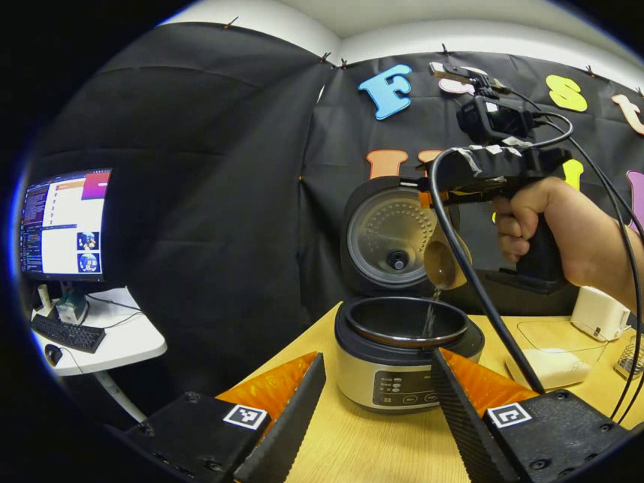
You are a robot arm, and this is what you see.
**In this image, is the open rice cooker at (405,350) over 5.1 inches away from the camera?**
yes

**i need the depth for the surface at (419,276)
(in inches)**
roughly 16.3 inches

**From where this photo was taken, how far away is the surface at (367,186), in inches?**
roughly 14.8 inches

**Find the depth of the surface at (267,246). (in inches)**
roughly 34.4 inches

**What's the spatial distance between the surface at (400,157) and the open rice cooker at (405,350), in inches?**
roughly 29.1 inches

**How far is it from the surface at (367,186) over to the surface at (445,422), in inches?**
roughly 16.9 inches

